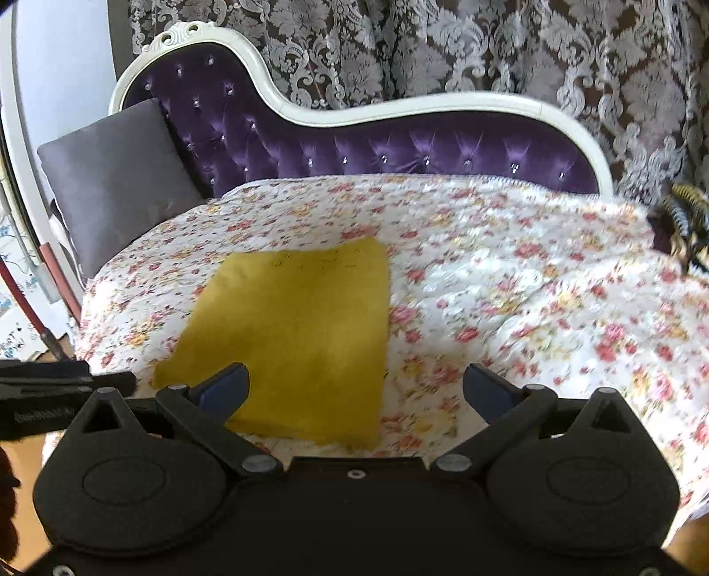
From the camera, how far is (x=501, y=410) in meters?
0.090

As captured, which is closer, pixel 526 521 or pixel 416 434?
pixel 526 521

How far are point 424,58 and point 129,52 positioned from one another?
2.941 feet

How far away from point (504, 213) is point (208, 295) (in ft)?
1.475

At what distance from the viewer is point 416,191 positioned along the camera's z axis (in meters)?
0.617

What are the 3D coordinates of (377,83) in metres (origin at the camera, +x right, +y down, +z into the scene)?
(0.047, -0.470, 0.647)

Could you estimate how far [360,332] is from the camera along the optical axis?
0.298m

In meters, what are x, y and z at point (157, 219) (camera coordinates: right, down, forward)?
(-0.467, -0.169, 0.665)

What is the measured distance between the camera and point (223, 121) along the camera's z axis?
0.757 m

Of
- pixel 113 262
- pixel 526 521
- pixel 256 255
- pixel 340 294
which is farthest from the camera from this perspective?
pixel 113 262

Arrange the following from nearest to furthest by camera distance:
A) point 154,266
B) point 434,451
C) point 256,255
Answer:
point 434,451, point 256,255, point 154,266

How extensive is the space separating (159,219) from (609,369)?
861 millimetres

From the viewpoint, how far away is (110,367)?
300mm

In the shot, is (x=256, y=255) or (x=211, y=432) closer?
(x=211, y=432)

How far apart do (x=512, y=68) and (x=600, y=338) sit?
595mm

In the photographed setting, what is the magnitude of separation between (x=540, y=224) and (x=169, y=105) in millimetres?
943

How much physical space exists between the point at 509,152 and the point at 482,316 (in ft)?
1.393

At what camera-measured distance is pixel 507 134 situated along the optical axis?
55.5cm

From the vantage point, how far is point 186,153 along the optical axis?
30.96 inches

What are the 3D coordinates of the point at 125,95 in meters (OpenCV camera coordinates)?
(-0.669, -0.566, 0.655)

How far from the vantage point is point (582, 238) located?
1.409 feet

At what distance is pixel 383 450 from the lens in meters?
0.217

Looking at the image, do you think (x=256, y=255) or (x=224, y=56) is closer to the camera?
(x=256, y=255)
